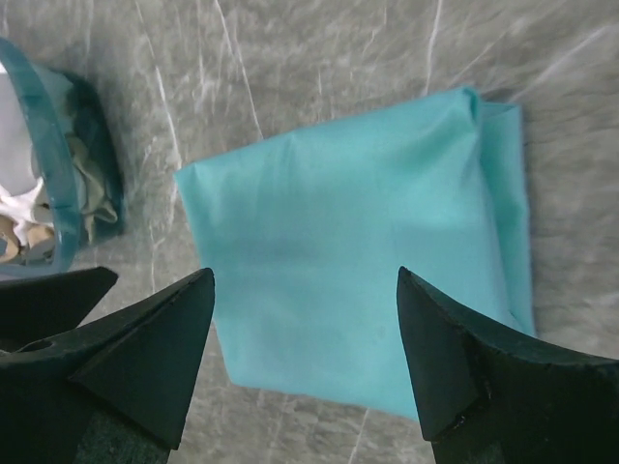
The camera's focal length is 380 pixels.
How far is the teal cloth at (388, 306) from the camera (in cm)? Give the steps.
True span ~ 18.5 cm
Opposite edges: (341, 120), (416, 412)
Span in the image = sqrt((416 - 341)**2 + (412 - 120)**2) = 301 px
Distance from the camera = focal length * true span / span in the image = 380 * 18.5 / 301 = 23.4 cm
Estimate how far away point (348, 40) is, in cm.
23.6
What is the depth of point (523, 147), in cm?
19.5
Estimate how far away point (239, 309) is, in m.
0.309
